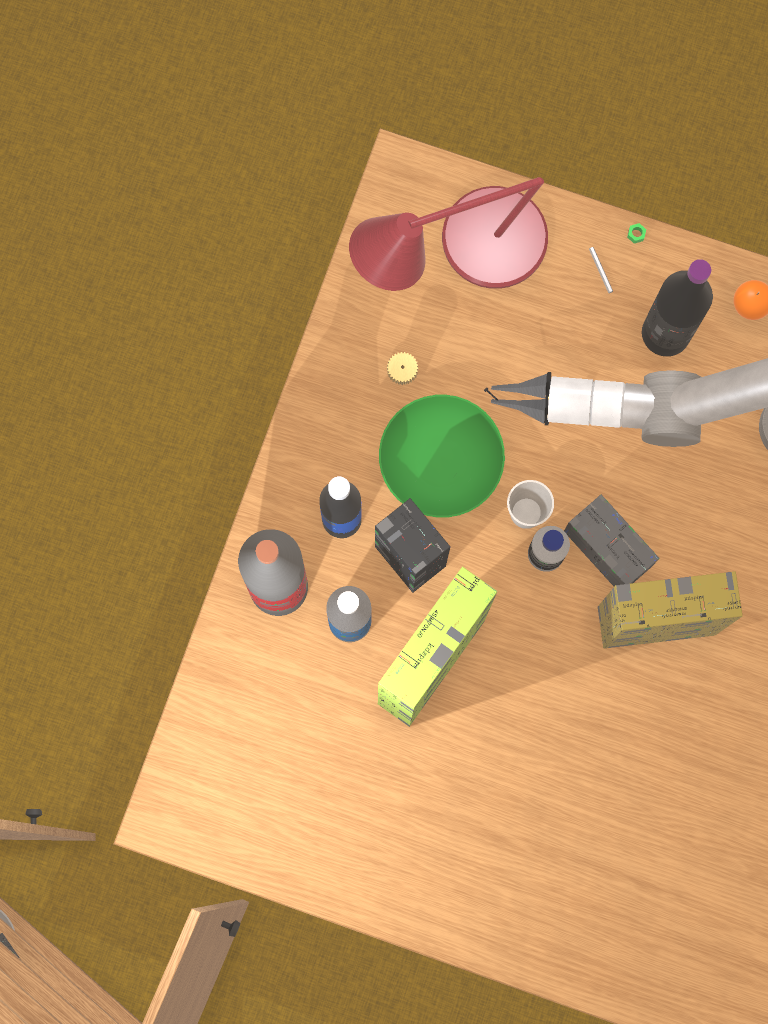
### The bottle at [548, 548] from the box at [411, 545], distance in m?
0.21

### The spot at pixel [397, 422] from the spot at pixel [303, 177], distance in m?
1.18

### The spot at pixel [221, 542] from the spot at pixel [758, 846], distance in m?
1.36

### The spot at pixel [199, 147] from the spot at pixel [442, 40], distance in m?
0.56

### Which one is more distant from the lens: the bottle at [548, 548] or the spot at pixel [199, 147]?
spot at pixel [199, 147]

